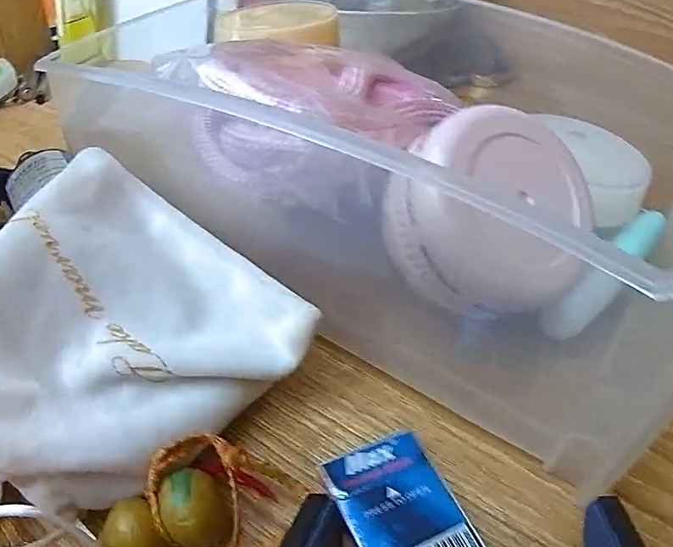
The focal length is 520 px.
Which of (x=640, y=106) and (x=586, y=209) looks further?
(x=640, y=106)

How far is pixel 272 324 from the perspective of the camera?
0.460 ft

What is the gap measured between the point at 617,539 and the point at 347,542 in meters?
0.066

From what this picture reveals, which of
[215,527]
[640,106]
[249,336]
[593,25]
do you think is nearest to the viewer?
[215,527]

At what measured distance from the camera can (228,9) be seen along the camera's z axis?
0.256 meters

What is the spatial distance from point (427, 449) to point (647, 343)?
7.3 centimetres

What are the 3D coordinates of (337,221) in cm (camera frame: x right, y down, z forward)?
(0.0, -1.2, 12.3)

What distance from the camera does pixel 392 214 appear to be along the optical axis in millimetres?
108

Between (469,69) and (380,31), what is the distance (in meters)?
0.057

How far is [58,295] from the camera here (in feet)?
0.424

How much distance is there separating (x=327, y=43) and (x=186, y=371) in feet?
0.471

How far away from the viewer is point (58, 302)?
0.422ft

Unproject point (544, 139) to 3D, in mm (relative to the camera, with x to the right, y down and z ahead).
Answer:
(59, -42, 144)

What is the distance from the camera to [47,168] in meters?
0.183

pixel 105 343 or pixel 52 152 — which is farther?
pixel 52 152

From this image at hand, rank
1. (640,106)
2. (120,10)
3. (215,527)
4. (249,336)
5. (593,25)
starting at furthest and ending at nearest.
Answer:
(120,10)
(593,25)
(640,106)
(249,336)
(215,527)

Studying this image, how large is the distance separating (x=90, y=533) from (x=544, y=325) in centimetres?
12.0

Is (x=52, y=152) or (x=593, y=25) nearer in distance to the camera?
(x=52, y=152)

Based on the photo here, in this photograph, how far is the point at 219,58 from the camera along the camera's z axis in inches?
6.26

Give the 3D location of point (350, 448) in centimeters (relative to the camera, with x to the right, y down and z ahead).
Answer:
(0.3, 4.7, 13.7)

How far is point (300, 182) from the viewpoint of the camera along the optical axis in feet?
0.405

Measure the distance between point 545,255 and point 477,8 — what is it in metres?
0.182

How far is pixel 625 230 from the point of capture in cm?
16.5
